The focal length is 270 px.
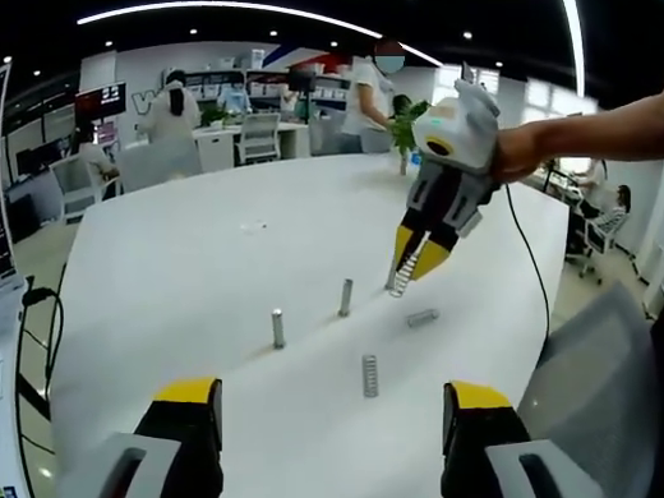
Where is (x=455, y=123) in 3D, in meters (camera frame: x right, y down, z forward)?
(0.102, -0.106, 0.192)

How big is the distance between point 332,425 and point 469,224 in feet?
0.789

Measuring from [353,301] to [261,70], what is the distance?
6.022m

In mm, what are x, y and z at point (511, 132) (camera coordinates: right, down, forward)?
(194, -131, 228)

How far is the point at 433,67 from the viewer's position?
5.033 metres

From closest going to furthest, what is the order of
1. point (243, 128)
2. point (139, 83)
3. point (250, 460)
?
point (250, 460), point (243, 128), point (139, 83)

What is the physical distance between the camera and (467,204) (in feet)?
0.769

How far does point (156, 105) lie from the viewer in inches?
68.30

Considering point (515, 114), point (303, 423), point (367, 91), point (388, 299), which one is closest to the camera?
point (303, 423)

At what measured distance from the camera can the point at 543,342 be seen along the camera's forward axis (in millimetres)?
322

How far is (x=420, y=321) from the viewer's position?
0.363 m

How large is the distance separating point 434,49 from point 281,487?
6.682 meters

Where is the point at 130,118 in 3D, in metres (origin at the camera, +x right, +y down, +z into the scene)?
(-3.908, -2.595, 3.711)

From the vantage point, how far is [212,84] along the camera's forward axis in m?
4.362

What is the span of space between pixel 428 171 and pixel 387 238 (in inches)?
12.82

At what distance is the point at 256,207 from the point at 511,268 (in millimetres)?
653

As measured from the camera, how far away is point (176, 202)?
72.1cm

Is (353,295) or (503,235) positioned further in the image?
(503,235)

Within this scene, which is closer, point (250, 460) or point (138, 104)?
point (250, 460)

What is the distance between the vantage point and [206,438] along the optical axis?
0.226 ft

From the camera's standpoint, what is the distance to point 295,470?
0.182 m

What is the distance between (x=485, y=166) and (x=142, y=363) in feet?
1.449

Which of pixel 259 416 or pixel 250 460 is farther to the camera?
pixel 259 416
